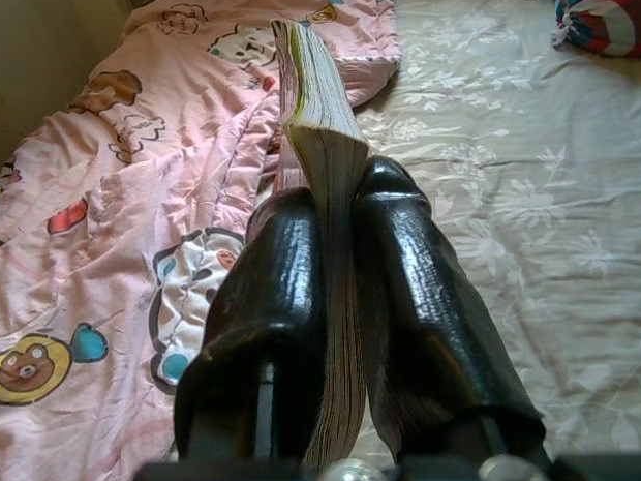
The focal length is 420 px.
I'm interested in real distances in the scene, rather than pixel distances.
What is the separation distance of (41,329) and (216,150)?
1.015ft

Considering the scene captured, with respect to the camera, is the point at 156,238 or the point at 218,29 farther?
the point at 218,29

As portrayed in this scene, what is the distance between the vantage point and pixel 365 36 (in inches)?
34.25

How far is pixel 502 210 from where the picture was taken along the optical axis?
1.791 ft

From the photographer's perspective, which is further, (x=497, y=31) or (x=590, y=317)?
(x=497, y=31)

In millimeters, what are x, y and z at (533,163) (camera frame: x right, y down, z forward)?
(312, -112, 598)

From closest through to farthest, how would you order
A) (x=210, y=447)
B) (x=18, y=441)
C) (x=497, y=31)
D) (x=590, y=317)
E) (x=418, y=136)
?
(x=210, y=447) → (x=18, y=441) → (x=590, y=317) → (x=418, y=136) → (x=497, y=31)

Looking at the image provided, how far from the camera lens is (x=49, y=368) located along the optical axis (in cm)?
40.8

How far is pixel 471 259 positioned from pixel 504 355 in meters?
0.448

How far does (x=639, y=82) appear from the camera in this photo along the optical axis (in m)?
0.695

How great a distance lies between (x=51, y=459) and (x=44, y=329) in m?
0.133

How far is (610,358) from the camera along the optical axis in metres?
0.401

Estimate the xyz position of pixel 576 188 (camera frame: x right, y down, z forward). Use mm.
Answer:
(350, -71, 558)

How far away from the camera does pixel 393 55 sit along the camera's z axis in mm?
798

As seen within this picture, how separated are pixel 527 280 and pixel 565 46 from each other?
1.911 ft

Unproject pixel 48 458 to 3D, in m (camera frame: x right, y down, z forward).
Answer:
(-0.238, 0.190, 0.358)

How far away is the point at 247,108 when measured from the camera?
71.8 cm

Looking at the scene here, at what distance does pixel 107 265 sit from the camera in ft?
1.530

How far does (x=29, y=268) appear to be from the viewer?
47.5cm

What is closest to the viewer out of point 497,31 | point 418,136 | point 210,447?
point 210,447

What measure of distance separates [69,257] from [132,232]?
0.075 metres

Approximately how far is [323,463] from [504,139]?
2.106 ft

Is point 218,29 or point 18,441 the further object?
point 218,29
